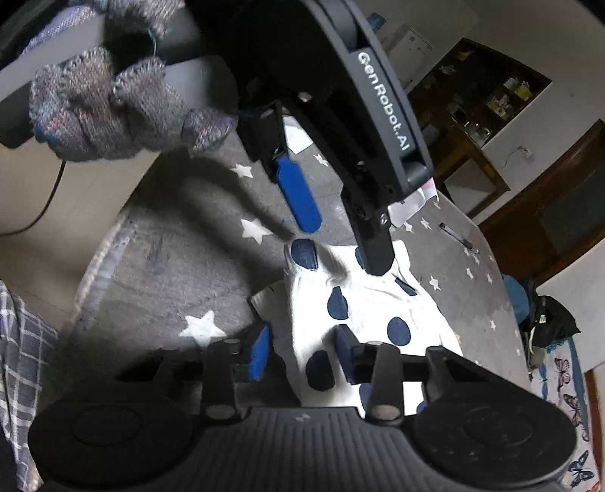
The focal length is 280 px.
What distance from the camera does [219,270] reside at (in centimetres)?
18.0

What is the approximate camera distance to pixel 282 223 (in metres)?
0.237

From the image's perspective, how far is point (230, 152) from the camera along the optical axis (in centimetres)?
25.2

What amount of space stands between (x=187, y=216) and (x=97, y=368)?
0.398 ft

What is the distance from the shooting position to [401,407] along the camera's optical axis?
0.189 ft

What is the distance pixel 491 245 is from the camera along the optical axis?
2230 millimetres

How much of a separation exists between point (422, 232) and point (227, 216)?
0.298 meters

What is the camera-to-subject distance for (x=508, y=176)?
82.50 inches

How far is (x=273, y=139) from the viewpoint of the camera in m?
0.160

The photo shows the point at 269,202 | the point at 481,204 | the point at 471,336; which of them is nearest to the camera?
the point at 269,202

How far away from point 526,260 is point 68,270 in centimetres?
295.2

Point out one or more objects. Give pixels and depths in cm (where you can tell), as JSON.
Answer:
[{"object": "pen", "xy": [457, 237], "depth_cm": 47.6}, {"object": "garment", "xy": [370, 302]}]

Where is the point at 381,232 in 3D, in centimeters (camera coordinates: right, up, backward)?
(3.9, 1.5, -13.6)

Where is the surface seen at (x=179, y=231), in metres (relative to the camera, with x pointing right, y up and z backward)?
(-0.085, 0.021, -0.178)

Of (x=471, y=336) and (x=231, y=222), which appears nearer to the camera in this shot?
(x=231, y=222)

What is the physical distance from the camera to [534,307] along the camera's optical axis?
1.129 metres

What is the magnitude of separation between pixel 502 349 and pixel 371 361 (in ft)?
1.390

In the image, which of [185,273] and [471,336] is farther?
[471,336]
